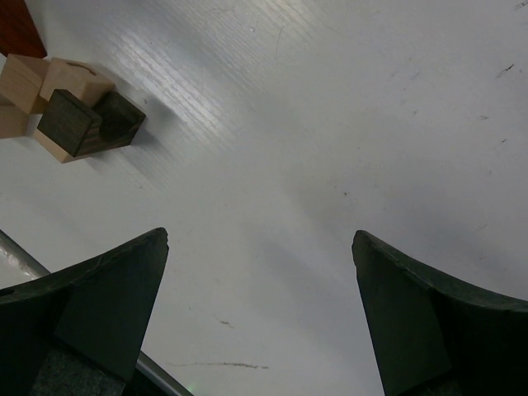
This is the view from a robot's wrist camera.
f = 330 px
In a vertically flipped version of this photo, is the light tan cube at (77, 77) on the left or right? left
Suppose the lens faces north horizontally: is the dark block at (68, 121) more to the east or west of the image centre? west
